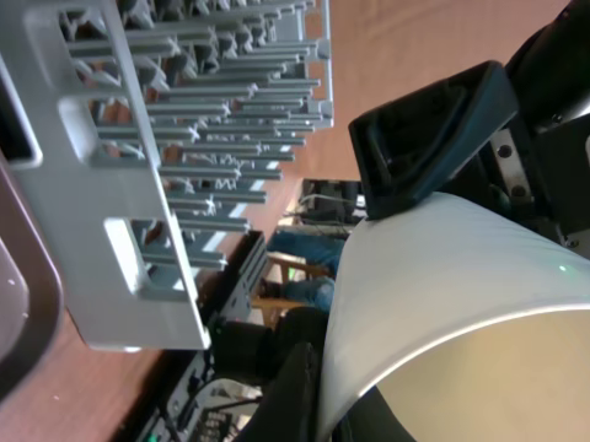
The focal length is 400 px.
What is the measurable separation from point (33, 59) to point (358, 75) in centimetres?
68.6

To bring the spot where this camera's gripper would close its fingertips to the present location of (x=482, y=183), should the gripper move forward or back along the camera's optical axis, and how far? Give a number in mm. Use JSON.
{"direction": "forward", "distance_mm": 82}

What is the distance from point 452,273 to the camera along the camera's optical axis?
0.068 meters

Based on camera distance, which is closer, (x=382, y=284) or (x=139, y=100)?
(x=382, y=284)

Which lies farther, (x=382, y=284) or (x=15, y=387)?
(x=15, y=387)

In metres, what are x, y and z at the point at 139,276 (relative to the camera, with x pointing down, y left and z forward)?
(0.037, 0.102, 0.269)

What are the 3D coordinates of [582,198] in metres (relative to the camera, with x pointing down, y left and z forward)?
(-0.010, -0.124, 0.164)

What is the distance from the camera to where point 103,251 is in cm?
25.2

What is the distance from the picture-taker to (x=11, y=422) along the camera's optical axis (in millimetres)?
254

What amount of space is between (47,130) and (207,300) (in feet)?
1.006

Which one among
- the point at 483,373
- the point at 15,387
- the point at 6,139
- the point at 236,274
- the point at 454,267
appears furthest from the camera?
the point at 236,274

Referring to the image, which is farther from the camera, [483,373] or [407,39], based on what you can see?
[407,39]

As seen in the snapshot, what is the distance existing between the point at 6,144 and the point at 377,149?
0.655 ft

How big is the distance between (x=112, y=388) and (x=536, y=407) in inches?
13.19

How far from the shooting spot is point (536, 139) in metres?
0.169

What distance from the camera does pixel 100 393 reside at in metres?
0.327

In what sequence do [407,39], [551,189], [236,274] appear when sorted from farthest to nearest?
[407,39]
[236,274]
[551,189]

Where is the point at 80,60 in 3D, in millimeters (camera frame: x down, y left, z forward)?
(-77, 103, 197)

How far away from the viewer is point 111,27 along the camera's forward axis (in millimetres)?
179

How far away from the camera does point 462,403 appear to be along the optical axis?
0.114m

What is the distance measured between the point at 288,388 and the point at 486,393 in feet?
0.245

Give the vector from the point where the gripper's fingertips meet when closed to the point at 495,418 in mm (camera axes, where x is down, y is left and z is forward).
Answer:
(23, -53, 15)

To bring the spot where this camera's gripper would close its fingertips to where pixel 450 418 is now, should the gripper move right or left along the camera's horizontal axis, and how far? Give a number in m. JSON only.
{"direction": "right", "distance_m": 0.040}

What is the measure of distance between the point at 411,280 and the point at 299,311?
0.372 m

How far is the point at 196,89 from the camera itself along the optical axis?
36.7cm

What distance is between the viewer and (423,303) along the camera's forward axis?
0.064m

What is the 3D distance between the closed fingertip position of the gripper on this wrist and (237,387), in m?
0.422
